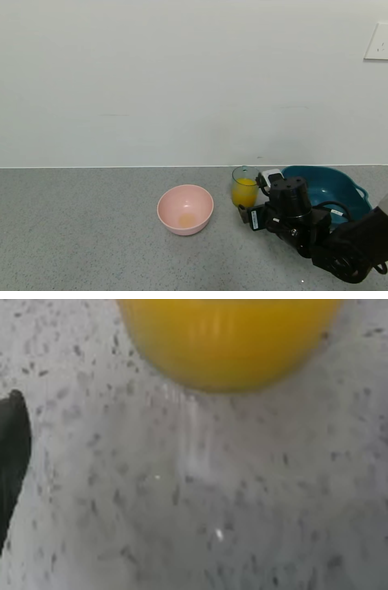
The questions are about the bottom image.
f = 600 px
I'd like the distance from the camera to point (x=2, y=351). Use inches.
8.0

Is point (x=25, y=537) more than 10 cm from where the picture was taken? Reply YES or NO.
YES.

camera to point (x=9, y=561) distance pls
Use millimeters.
182

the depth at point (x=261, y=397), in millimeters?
200

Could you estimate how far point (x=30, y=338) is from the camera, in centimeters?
20.5

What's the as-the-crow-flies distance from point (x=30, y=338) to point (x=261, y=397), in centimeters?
8.2

